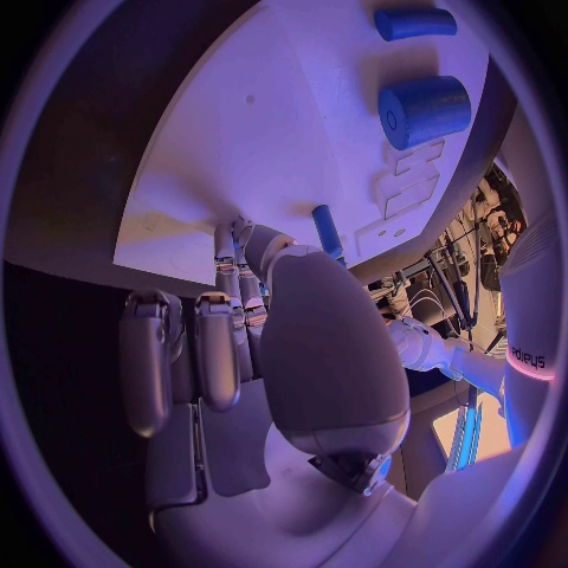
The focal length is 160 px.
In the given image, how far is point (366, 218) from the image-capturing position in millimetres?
179

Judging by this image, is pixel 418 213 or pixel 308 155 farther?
pixel 418 213

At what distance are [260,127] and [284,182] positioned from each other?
0.043m

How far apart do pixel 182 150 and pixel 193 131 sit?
1.3 centimetres

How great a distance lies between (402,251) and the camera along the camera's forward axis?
1.179 ft

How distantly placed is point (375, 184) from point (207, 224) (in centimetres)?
16.4

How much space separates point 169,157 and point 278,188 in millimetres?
81

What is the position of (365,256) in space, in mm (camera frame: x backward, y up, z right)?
(-295, 45, 174)

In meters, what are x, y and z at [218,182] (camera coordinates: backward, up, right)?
(-0.099, 0.057, -0.044)

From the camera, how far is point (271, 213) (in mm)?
139

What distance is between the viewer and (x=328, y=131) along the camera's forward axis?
0.082 m

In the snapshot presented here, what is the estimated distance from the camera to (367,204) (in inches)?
6.08

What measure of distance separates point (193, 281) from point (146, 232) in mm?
109

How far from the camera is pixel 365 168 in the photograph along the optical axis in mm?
112

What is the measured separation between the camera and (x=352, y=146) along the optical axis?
9.3cm

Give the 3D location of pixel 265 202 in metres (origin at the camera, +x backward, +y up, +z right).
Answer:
(-0.127, 0.055, -0.012)

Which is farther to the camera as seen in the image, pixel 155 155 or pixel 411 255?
pixel 411 255

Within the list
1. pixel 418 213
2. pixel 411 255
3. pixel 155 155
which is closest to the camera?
pixel 155 155

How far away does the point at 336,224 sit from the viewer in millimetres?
177

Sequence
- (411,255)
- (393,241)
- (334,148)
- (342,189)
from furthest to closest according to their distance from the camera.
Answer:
(411,255), (393,241), (342,189), (334,148)

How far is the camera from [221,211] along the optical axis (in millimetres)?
122

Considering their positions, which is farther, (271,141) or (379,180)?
(379,180)

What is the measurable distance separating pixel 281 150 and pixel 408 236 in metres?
0.322
